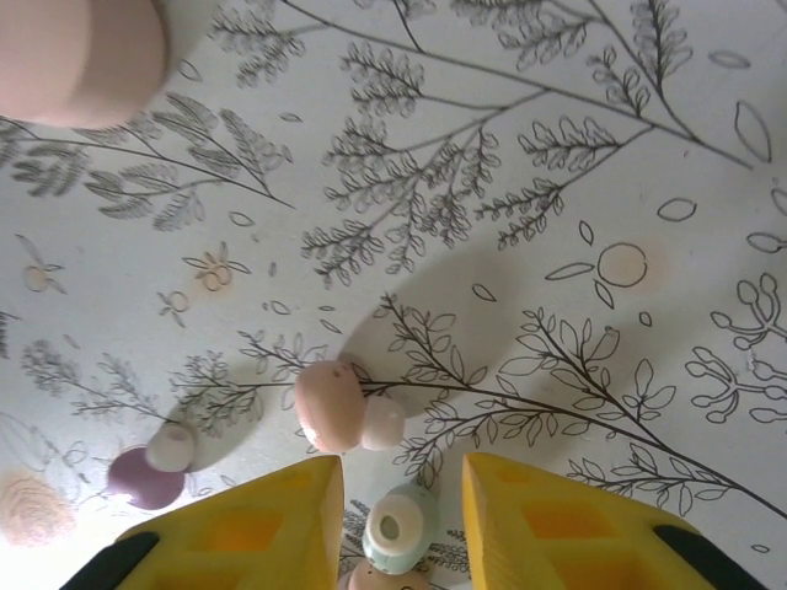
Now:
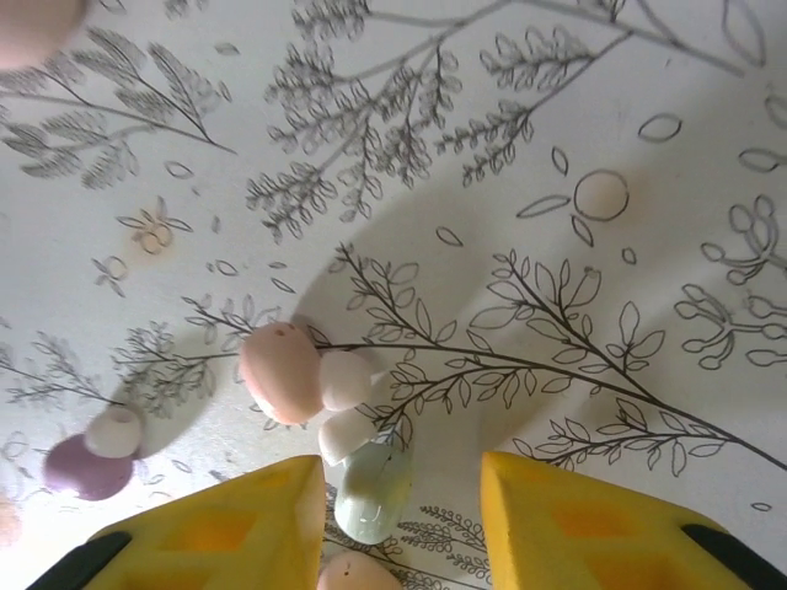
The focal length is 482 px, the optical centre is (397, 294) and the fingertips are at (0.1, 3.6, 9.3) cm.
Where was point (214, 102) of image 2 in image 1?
[276, 163]
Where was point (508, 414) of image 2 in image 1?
[531, 452]
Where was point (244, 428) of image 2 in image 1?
[288, 451]
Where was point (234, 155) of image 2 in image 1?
[292, 209]
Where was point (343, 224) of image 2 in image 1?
[388, 276]
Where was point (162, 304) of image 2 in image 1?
[219, 336]
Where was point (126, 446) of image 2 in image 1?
[180, 461]
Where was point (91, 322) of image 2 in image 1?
[153, 348]
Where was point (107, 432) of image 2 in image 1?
[164, 448]
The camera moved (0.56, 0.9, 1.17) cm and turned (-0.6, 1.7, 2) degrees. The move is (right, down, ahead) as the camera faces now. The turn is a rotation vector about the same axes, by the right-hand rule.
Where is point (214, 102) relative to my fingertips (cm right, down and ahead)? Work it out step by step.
Same point in image 1: (276, 163)
Lens distortion: small
Without the rotation = (276, 163) rotated by (0.6, -1.7, -2) degrees = (256, 161)
Parallax in y = 161 − 102 = 59 px
Pixels from centre = 161 − 294 = -133 px
Depth = (focal length × move down − pixels from centre × move ahead) / parallax = (482 × 0.9 − (-133) × 1.17) / 59 = (433.8 − (-155.61)) / 59 = 589.41 / 59 = 10.0 cm
Right of the camera = (x − centre x) × depth / focal length = (214 − 397) × 10.0 / 482 = -3.8 cm
Down from the camera = (y − centre y) × depth / focal length = (102 − 294) × 10.0 / 482 = -4.0 cm
From the fingertips = (right, down, depth) − fingertips = (-3.8, -4.0, 10.0) − (0.1, 3.6, 9.3) = (-3.9, -7.6, 0.7) cm
Between the fingers? no
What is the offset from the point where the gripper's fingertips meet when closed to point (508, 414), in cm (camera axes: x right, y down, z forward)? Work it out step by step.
Same point in image 1: (531, 452)
Lens distortion: small
Without the rotation = (531, 452) rotated by (0.6, -1.7, -2) degrees = (521, 441)
Parallax in y = 441 − 414 = 27 px
Pixels from centre = 441 − 294 = 147 px
Depth = (focal length × move down − pixels from centre × move ahead) / parallax = (482 × 0.9 − 147 × 1.17) / 27 = (433.8 − 171.99) / 27 = 261.81 / 27 = 9.7 cm
Right of the camera = (x − centre x) × depth / focal length = (508 − 397) × 9.7 / 482 = 2.2 cm
Down from the camera = (y − centre y) × depth / focal length = (414 − 294) × 9.7 / 482 = 2.4 cm
From the fingertips = (right, down, depth) − fingertips = (2.2, 2.4, 9.7) − (0.1, 3.6, 9.3) = (2.1, -1.2, 0.4) cm
Between the fingers? maybe
